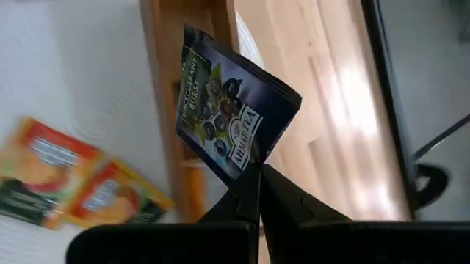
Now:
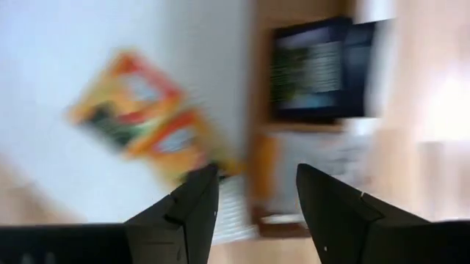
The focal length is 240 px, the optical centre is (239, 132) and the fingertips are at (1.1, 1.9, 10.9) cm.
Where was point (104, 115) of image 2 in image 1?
[10, 191]
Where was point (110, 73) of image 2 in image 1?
[10, 145]
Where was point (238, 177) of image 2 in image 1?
[172, 213]
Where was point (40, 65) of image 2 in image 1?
out of view
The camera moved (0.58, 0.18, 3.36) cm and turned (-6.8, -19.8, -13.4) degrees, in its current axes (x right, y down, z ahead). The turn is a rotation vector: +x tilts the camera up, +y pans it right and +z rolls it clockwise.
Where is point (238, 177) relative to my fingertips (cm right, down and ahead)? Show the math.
Match in image 1: (172, 213)
Lens distortion: small
Without the rotation = (172, 213) rotated by (6.8, 19.8, 13.4) degrees = (244, 173)
Disparity in x = 244 − 238 = 6 px, too small to triangulate
Estimated depth ≈ 23.0 cm
Right of the camera = (x − centre x) × depth ÷ focal length = (238 − 239) × 23.0 ÷ 240 = -0.1 cm
Down from the camera = (y − centre y) × depth ÷ focal length = (177 − 132) × 23.0 ÷ 240 = 4.3 cm
From the fingertips = (right, down, depth) − fingertips = (-0.1, 4.3, 23.0) − (1.1, 1.9, 10.9) = (-1.2, 2.4, 12.1) cm
Is that point where the fingertips would close? no
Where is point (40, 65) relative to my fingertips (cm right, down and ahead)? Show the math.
Match in image 1: out of view, so can't triangulate
Estimated depth ≈ 19.5 cm
Right of the camera ≈ -16.4 cm
Down from the camera ≈ -5.5 cm
From the fingertips = (right, down, depth) − fingertips = (-16.4, -5.5, 19.5) − (1.1, 1.9, 10.9) = (-17.5, -7.4, 8.6) cm
Is that point where the fingertips would close? no
